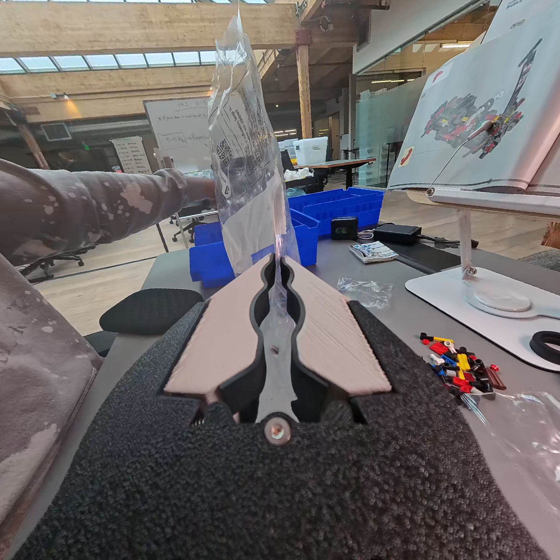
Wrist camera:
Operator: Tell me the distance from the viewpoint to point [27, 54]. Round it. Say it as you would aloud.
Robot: three hundred seventy-two centimetres
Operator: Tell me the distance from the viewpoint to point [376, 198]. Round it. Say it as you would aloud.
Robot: seventy-four centimetres
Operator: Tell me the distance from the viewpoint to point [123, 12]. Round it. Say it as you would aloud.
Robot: three hundred eighty-three centimetres
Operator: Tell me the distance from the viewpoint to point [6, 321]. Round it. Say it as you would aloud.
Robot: twenty-seven centimetres
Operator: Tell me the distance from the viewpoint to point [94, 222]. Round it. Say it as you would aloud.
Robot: forty-two centimetres
